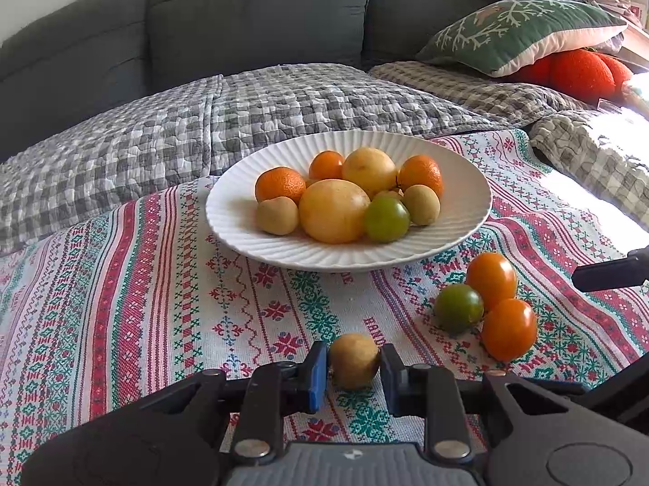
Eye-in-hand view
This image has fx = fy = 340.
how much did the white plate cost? i can't tell its price from a photo.
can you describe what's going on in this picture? a black gripper is reaching in from the bottom, with a small tan round thing between its jaws. behind it, a white plate of mixed round produce sits on a patterned cloth, with a few small tomato-like pieces lying to the right. further back there's checked quilted fabric, dark grey cushions and a green pillow.
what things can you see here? a black gripper, a white plate, orange, green, yellow and tan round produce, a patterned cloth, checked quilted fabric, dark grey cushions, a green pillow and something red in the back corner.
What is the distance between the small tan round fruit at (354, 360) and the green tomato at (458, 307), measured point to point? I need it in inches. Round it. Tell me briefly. Just about 3 in.
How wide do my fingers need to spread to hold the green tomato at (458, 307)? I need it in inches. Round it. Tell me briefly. It's about 1 in across.
